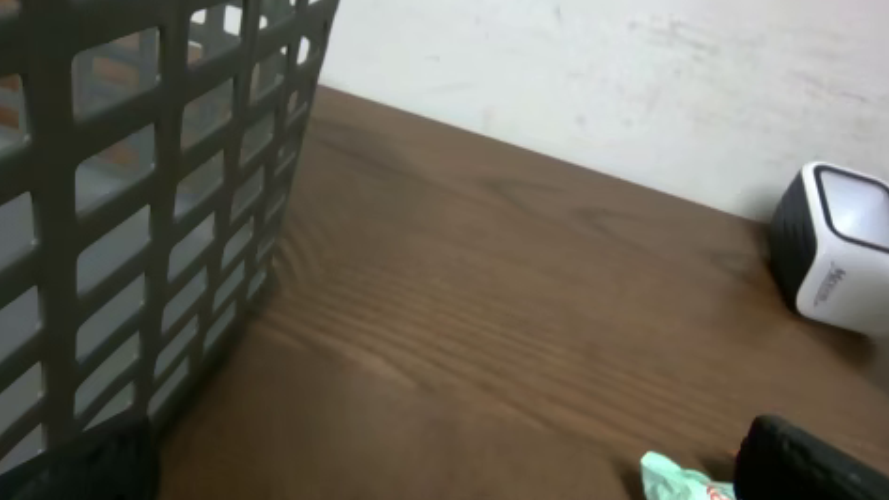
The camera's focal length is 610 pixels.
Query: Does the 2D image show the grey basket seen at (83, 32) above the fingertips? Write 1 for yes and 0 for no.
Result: 1
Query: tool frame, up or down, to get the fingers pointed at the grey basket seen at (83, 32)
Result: up
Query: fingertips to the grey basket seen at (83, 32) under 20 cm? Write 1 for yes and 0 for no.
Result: 1
